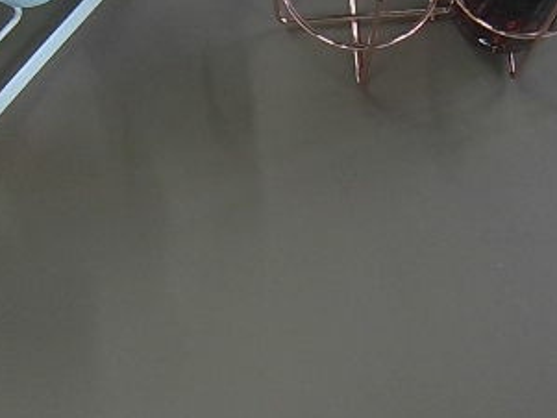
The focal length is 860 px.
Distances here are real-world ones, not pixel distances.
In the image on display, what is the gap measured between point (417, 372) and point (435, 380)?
11mm

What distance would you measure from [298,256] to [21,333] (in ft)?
0.513

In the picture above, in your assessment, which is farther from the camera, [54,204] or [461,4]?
[54,204]

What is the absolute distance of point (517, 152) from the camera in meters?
0.488

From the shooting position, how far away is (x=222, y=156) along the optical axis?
1.621ft

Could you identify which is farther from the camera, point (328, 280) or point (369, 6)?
point (369, 6)

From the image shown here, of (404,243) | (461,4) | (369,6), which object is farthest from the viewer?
(369,6)

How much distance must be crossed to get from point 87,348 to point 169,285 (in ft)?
0.181

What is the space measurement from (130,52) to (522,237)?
9.76 inches

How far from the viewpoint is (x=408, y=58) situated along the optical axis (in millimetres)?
503

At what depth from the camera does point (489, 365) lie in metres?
0.462

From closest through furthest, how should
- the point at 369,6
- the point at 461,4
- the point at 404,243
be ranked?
the point at 461,4, the point at 404,243, the point at 369,6

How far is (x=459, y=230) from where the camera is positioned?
1.571 ft

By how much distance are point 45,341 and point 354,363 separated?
16.8 cm

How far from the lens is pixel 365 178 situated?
1.601 feet

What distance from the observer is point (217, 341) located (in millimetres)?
471

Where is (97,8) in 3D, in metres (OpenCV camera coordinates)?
(-0.104, -0.116, 0.517)

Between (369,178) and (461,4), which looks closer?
(461,4)

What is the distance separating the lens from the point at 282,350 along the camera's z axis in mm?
468

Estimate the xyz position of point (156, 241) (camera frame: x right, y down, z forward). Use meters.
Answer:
(-0.067, 0.018, 0.485)

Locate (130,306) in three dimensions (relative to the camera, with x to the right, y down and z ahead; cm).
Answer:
(-8.1, 5.4, 47.7)

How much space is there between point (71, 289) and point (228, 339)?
9.1 centimetres

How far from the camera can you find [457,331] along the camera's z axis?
46.6 cm
